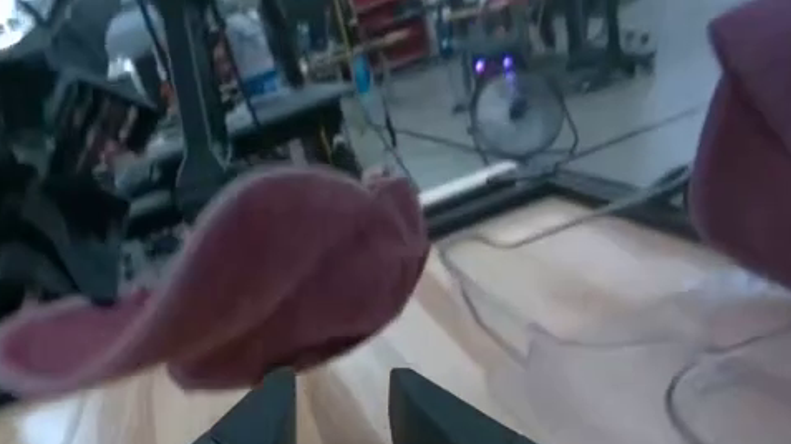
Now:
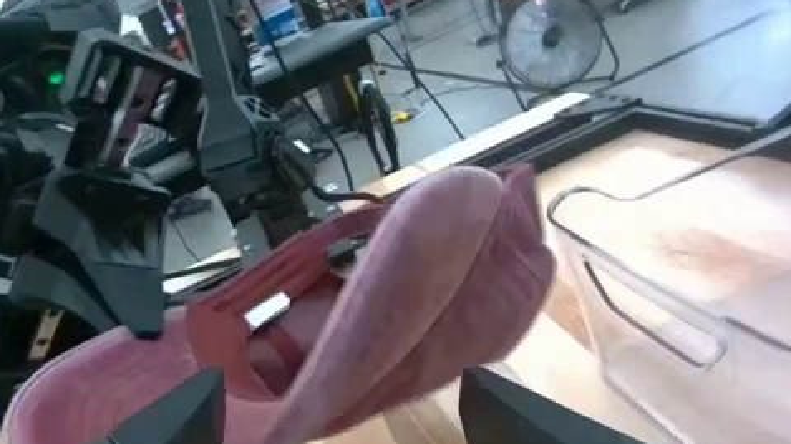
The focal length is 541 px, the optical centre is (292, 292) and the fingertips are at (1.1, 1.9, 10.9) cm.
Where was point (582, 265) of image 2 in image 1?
[460, 292]
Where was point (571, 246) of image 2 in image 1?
[456, 280]
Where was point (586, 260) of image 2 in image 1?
[462, 288]
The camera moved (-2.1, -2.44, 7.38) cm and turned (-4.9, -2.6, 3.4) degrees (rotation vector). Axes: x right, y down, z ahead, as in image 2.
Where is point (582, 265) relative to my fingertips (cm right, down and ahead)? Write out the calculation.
In image 1: (460, 292)
Lens distortion: small
Corrected for the turn = (460, 292) rotated by (4.9, 2.6, -3.4) degrees = (486, 234)
Shift in x = 486 - 582 = -96 px
Pixels from centre = 486 - 292 = 194 px
Depth = (focal length * move right - pixels from centre * move ahead) / shift = (541 * (-2.1) - 194 * 7.38) / (-96) = (-1136.1 - 1431.72) / (-96) = -2567.82 / (-96) = 26.7 cm
Right of the camera = (x - centre x) * depth / focal length = (582 - 292) * 26.7 / 541 = 14.3 cm
Down from the camera = (y - centre y) * depth / focal length = (265 - 292) * 26.7 / 541 = -1.3 cm
Offset = (right, down, depth) - fingertips = (14.3, -1.3, 26.7) - (1.1, 1.9, 10.9) = (13.2, -3.2, 15.8) cm
Between the fingers? no
